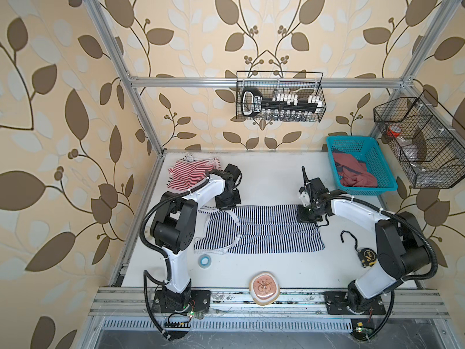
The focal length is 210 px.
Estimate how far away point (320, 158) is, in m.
1.200
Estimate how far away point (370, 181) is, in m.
1.024
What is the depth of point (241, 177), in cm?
83.5
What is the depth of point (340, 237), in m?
0.911
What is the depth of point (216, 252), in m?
0.872
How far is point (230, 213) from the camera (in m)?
0.966
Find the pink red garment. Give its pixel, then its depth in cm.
(349, 178), 105.8 cm
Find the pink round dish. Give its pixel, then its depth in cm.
(264, 288), 76.0 cm
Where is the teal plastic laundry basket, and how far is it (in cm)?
(360, 162), 116.4 cm
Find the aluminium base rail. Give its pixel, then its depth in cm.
(425, 303), 76.8 cm
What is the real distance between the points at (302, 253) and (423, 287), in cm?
48.3
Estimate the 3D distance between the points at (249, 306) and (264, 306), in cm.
5.0
